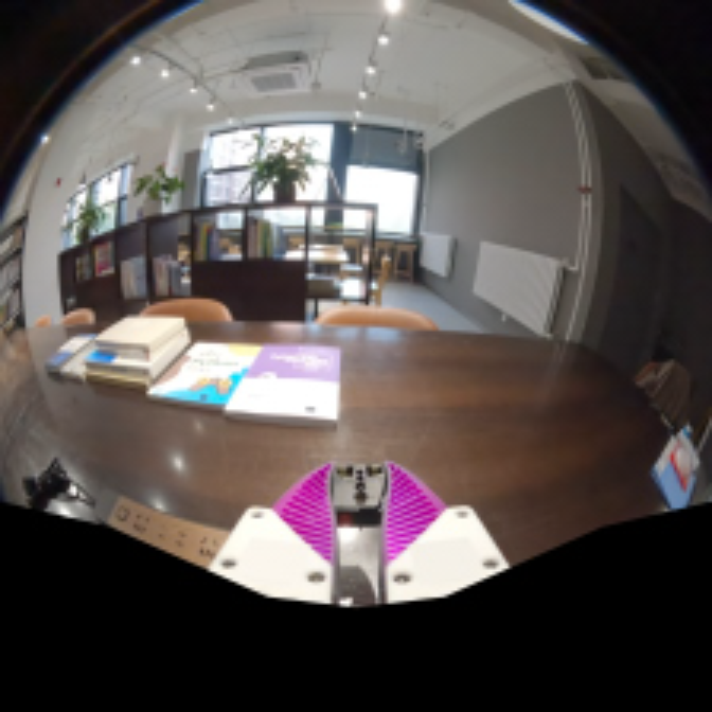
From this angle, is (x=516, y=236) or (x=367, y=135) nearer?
(x=516, y=236)

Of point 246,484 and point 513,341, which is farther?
point 513,341

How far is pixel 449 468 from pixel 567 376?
60.1 centimetres

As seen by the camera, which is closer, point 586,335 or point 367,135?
point 586,335

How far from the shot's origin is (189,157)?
445.8 cm

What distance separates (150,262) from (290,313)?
1144 mm

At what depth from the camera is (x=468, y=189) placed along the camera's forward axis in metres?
3.472

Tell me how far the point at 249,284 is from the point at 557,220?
2653mm

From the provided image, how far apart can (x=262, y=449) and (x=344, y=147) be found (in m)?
6.700

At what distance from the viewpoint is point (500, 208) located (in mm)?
2758

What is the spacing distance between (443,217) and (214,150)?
18.541 ft

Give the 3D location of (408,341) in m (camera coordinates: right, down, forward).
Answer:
(0.151, -0.039, 0.799)

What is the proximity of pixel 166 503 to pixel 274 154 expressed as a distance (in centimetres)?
185.2

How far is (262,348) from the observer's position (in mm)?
652

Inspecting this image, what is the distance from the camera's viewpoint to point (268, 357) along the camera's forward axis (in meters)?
0.605

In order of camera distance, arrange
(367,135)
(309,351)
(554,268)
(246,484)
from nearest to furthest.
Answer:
(246,484) → (309,351) → (554,268) → (367,135)

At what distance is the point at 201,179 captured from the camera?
16.213ft

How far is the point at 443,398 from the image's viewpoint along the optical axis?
21.45 inches

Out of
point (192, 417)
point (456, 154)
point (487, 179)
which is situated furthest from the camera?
point (456, 154)

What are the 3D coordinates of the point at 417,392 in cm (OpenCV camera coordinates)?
(12.6, 7.7, 55.9)

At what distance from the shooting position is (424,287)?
578.6 cm

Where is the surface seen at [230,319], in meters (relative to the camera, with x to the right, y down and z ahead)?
(-0.453, -0.128, 0.924)

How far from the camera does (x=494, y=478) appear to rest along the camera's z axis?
35.6 cm
